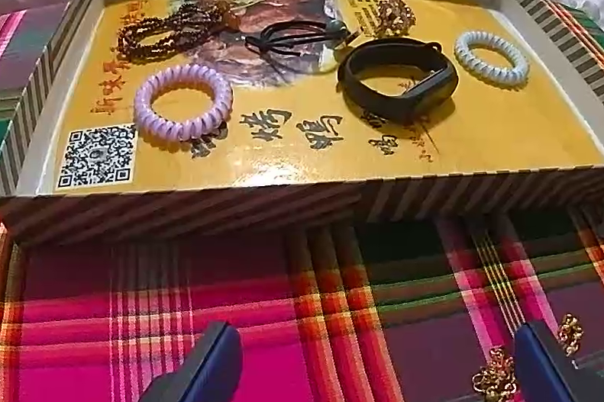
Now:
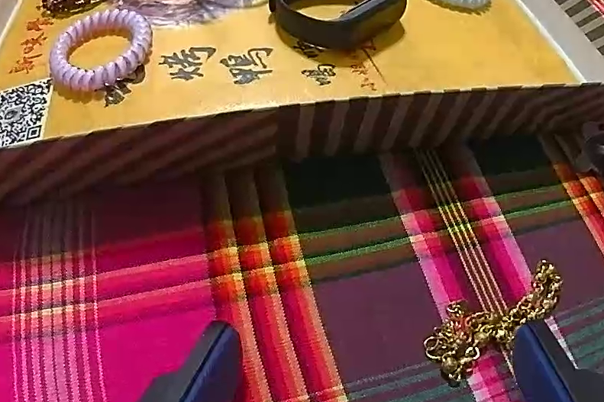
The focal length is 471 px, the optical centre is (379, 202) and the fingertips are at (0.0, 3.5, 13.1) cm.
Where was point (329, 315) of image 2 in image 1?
[396, 354]
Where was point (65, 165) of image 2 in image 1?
[166, 213]
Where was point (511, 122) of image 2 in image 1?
[546, 196]
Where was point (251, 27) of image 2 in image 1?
[321, 94]
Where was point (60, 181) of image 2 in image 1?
[158, 225]
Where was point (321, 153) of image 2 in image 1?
[388, 218]
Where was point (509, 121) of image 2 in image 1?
[545, 196]
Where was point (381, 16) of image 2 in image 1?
[437, 94]
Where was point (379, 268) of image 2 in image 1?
[436, 316]
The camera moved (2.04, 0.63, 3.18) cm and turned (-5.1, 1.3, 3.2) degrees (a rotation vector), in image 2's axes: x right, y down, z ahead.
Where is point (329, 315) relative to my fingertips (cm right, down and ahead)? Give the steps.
In image 1: (396, 354)
Lens distortion: small
Without the rotation = (396, 354) rotated by (5.1, -1.3, -3.2) degrees = (392, 308)
Disparity in x = 392 - 329 = 63 px
Pixels from centre = 392 - 379 = 13 px
Depth = (focal length * move right - pixels from centre * move ahead) / disparity = (471 * 2.04 - 13 * 3.18) / 63 = (960.84 - 41.34) / 63 = 919.5 / 63 = 14.6 cm
Right of the camera = (x - centre x) * depth / focal length = (329 - 379) * 14.6 / 471 = -1.5 cm
Down from the camera = (y - centre y) * depth / focal length = (315 - 202) * 14.6 / 471 = 3.5 cm
From the fingertips = (right, down, depth) - fingertips = (-1.5, 3.5, 14.6) - (0.0, 3.5, 13.1) = (-1.5, 0.0, 1.5) cm
Would the fingertips close on that exact spot? maybe
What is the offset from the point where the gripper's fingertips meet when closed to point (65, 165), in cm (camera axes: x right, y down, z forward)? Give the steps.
In image 1: (166, 213)
Lens distortion: too large to triangulate
Depth by eye ~ 12.5 cm
Right of the camera ~ -10.0 cm
Down from the camera ~ -1.2 cm
From the fingertips = (right, down, depth) - fingertips = (-10.0, -1.2, 12.5) - (0.0, 3.5, 13.1) = (-10.0, -4.7, -0.6) cm
Would the fingertips close on that exact spot? no
